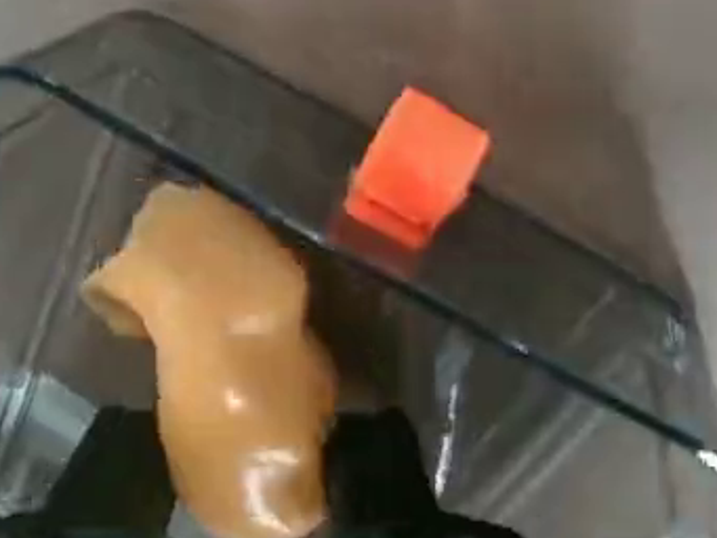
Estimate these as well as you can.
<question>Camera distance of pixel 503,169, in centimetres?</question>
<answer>14.3</answer>
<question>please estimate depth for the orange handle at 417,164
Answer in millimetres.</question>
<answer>114</answer>
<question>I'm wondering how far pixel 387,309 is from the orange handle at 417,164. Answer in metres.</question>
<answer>0.056</answer>
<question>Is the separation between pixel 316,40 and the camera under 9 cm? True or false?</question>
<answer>False.</answer>
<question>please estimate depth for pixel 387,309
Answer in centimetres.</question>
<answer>16.5</answer>
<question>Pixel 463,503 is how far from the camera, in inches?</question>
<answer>7.4</answer>
